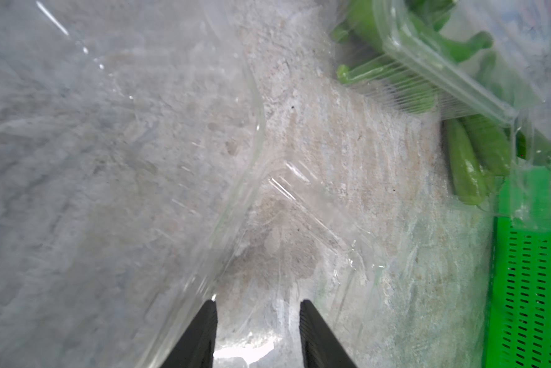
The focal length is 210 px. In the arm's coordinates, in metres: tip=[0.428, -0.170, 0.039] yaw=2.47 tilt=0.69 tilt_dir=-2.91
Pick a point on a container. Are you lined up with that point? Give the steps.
Container: at (115, 126)
Where the gripper would land if lowered vertically: (239, 288)
Error right in the picture: about -0.060 m
Error up in the picture: about 0.077 m
Picture right, in the arm's axes = (cos(yaw), sin(yaw)) = (cos(2.47), sin(2.47)) = (-0.783, 0.622)
Picture up, in the arm's axes = (-sin(yaw), cos(yaw)) = (-0.622, -0.783)
Move = error right * picture right + error up * picture up = -0.060 * (-0.783, 0.622) + 0.077 * (-0.622, -0.783) = (-0.001, -0.098) m
New position = tip + move = (0.428, -0.170) + (-0.001, -0.098) = (0.427, -0.268) m
Distance to move = sqrt((-0.001)^2 + (-0.098)^2) = 0.098 m
Lined up (within 0.02 m)? 0.098 >= 0.02, so no
